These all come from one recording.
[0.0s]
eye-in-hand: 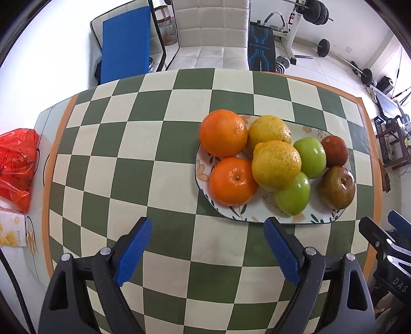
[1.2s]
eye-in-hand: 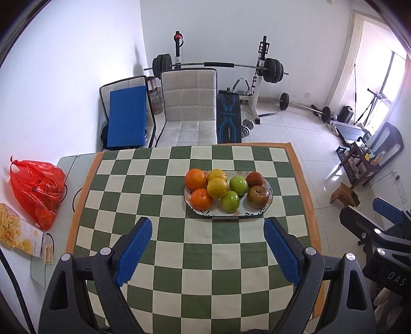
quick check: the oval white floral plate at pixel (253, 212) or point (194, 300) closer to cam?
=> point (194, 300)
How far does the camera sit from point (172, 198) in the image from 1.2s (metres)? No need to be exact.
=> 0.48
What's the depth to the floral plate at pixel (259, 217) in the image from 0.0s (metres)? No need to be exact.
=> 0.19
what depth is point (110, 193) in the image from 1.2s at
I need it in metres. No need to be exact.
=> 0.48
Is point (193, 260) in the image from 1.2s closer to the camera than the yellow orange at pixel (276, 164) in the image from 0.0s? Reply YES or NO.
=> NO.
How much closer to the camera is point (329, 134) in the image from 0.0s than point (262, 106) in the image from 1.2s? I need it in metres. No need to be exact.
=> 1.89
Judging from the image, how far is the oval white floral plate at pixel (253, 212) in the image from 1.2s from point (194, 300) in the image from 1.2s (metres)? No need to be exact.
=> 0.30
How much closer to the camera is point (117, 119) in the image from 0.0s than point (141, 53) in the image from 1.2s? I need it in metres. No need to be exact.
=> 1.12
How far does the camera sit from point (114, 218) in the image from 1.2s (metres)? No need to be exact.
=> 0.43
